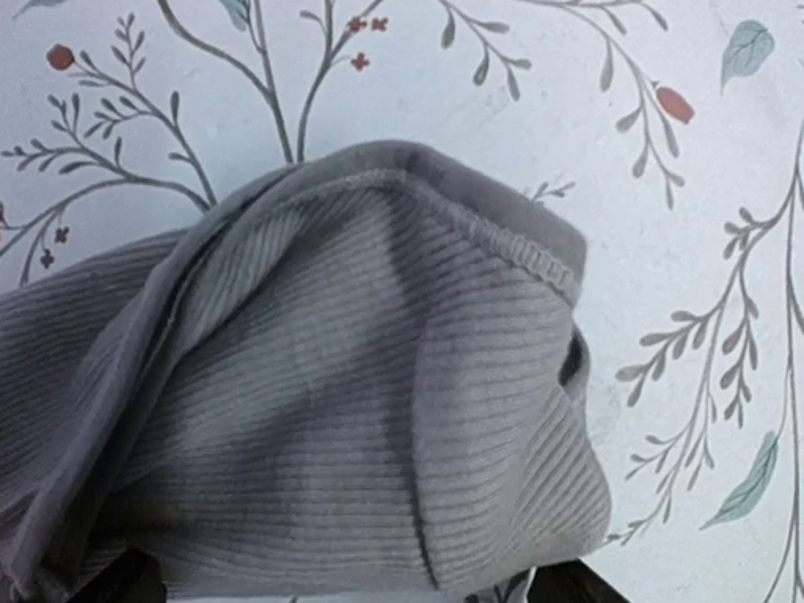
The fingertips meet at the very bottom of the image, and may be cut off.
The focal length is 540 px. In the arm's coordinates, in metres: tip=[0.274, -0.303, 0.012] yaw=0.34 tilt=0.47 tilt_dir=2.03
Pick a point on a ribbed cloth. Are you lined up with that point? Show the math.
Ribbed cloth: pixel (316, 390)
Where the gripper would land: (350, 563)
Offset right in the picture: about -0.003 m
Offset up in the picture: about 0.039 m
Picture right, in the arm's axes = (cos(yaw), sin(yaw)) = (cos(0.34), sin(0.34)) = (0.943, 0.333)
Picture up, in the arm's axes = (-sin(yaw), cos(yaw)) = (-0.333, 0.943)
Move = offset right * picture right + offset up * picture up = -0.003 * (0.943, 0.333) + 0.039 * (-0.333, 0.943) = (-0.016, 0.036) m
Goal = tip + move = (0.274, -0.303) + (-0.016, 0.036) = (0.258, -0.267) m
Distance to move = sqrt((-0.016)^2 + 0.036^2) = 0.039 m
Lined up (within 0.02 m)? 0.039 >= 0.02, so no
